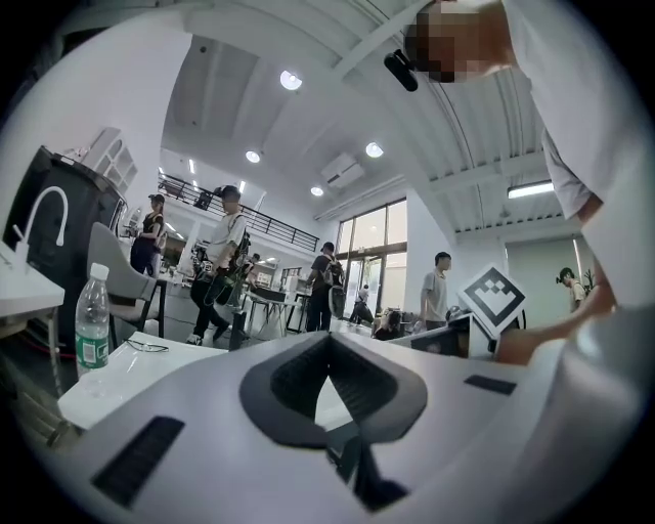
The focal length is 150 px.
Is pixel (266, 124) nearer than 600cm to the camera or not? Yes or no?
yes
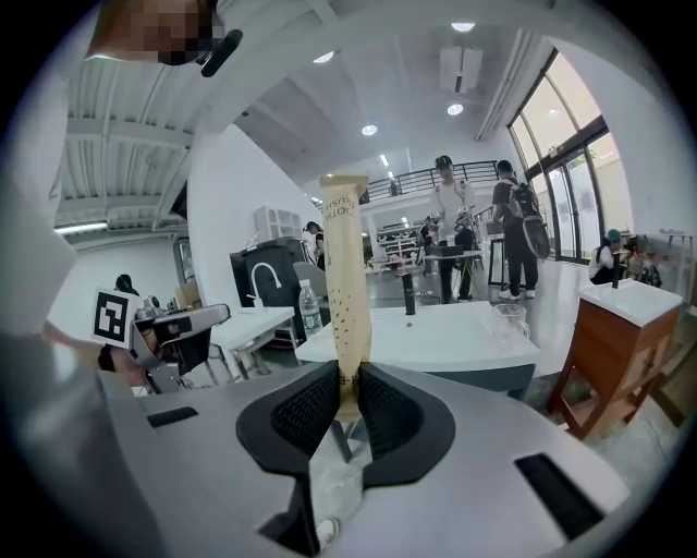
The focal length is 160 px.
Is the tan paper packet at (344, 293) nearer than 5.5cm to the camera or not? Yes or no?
no
